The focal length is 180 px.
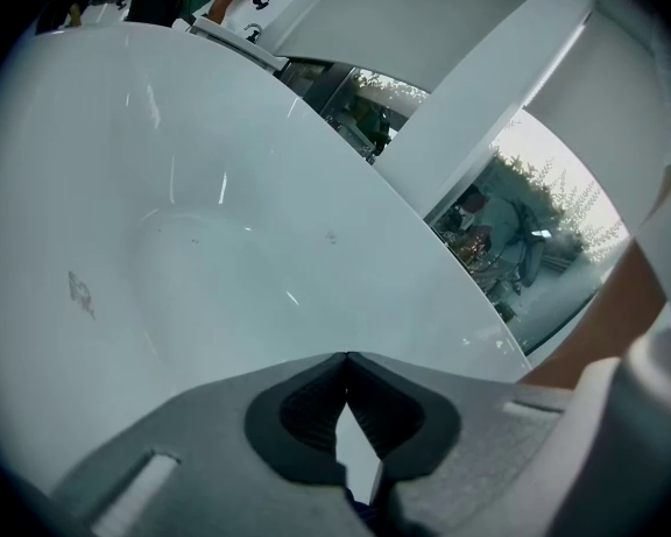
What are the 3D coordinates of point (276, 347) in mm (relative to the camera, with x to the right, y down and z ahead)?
(-147, 195, 404)

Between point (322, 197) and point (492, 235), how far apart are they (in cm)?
167.6

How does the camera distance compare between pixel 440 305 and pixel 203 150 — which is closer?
pixel 440 305

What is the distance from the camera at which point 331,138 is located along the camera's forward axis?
1.648ft

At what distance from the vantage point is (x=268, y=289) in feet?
1.621

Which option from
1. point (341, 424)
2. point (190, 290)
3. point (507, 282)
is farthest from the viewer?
point (507, 282)

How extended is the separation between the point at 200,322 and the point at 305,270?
308 millimetres

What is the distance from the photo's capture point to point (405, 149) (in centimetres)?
44.1

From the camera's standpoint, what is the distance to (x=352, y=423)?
0.315 m

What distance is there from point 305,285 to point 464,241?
159.7cm

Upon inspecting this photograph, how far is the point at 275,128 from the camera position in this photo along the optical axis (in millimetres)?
540

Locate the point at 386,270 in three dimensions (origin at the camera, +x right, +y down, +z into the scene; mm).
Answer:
(124, 6, 421)

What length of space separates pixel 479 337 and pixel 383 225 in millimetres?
347

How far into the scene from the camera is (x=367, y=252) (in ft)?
1.462

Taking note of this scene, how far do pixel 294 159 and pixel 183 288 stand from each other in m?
0.514

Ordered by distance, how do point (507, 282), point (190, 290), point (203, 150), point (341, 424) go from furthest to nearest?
point (507, 282)
point (203, 150)
point (190, 290)
point (341, 424)

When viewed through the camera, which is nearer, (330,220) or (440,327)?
(440,327)

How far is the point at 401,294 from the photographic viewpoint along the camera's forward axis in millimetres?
403

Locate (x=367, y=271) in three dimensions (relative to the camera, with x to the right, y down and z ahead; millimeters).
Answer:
(82, 9, 445)

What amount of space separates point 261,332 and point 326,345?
0.577 feet

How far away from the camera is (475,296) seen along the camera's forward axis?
316 mm

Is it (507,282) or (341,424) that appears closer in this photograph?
(341,424)

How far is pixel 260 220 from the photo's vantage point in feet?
1.964
